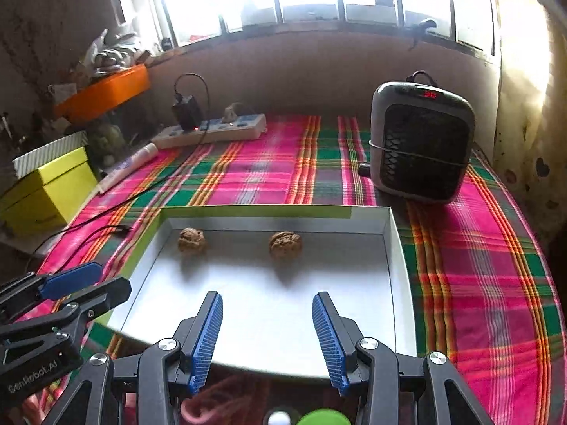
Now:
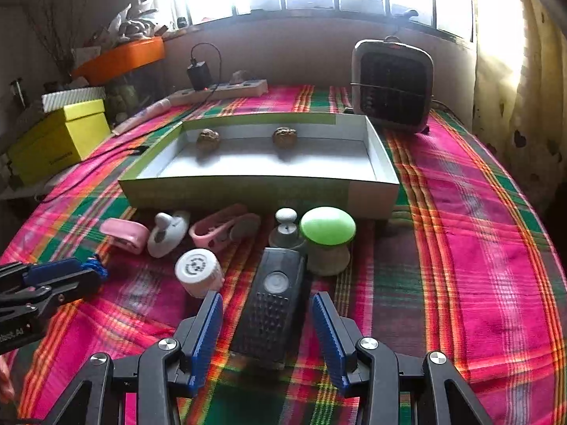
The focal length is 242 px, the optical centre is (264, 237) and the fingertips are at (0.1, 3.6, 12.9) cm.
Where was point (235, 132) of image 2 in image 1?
[225, 224]
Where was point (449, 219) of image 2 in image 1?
[467, 360]
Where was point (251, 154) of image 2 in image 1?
[245, 267]
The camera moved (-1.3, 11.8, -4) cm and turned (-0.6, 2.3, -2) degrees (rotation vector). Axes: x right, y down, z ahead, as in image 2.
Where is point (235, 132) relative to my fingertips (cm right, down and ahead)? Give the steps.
In image 1: (225, 224)
Lens distortion: too large to triangulate
Depth: about 29.0 cm
Right of the camera: about -3.9 cm
Down from the camera: about -13.5 cm
From the fingertips = (right, down, depth) - fingertips = (-3.9, -13.5, 29.0) - (0.1, 3.6, 12.9) = (-4.0, -17.1, 16.1) cm
Between the fingers? no
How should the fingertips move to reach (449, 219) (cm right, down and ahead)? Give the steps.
In image 1: (467, 360)
Lens distortion: too large to triangulate
Depth: about 16.7 cm
Right of the camera: about 16.3 cm
Down from the camera: about -1.6 cm
From the fingertips = (right, down, depth) - fingertips = (16.3, -1.6, 16.7) - (0.1, 3.6, 12.9) = (16.2, -5.2, 3.8) cm
Between the fingers? no
